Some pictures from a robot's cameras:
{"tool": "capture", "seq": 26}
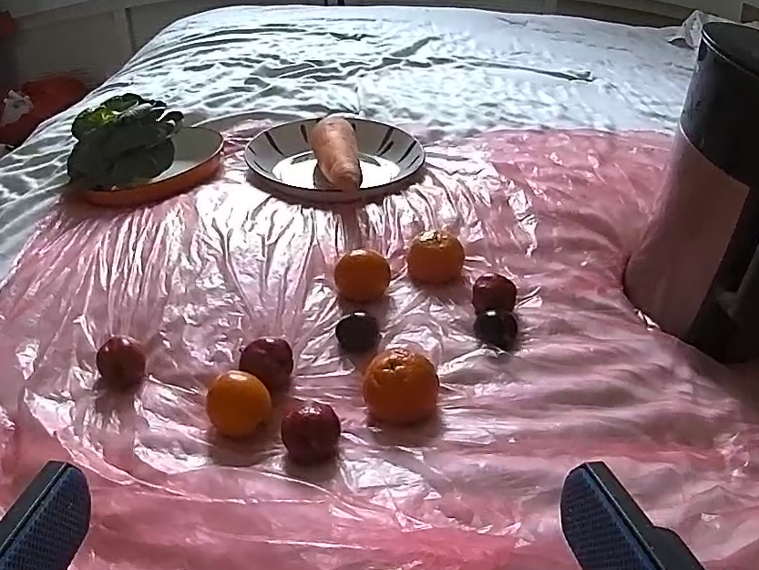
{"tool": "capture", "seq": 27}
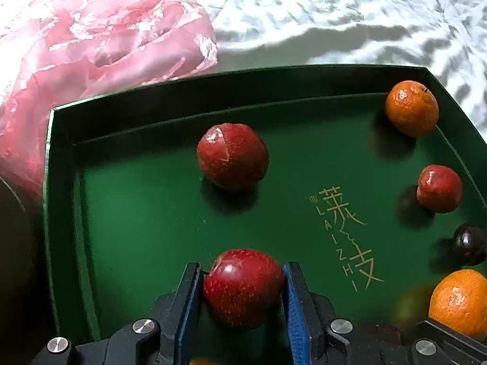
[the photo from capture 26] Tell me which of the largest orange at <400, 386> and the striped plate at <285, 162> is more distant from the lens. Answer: striped plate
